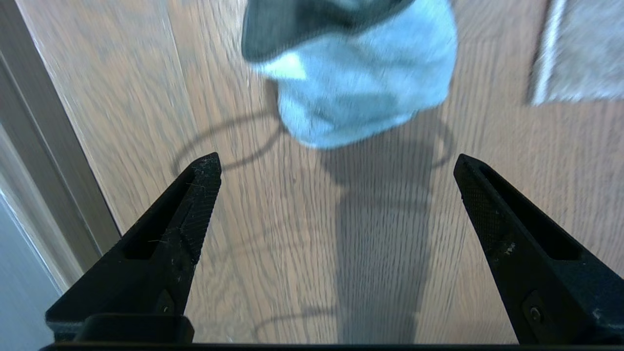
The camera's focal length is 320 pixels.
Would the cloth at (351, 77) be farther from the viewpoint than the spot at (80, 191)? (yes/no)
No
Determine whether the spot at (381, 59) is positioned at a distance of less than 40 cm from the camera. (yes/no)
Yes
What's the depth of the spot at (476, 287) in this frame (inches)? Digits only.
14.5
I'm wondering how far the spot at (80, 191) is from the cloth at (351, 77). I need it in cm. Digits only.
26.8
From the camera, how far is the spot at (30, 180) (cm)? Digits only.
25.0
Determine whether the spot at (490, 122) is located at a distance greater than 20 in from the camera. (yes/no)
No
